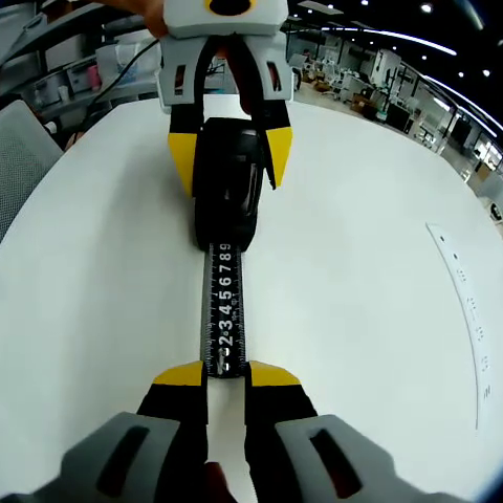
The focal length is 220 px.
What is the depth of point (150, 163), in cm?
24.2
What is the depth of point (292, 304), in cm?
15.1
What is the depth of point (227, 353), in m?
0.117
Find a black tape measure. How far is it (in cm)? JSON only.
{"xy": [224, 361], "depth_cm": 11.5}
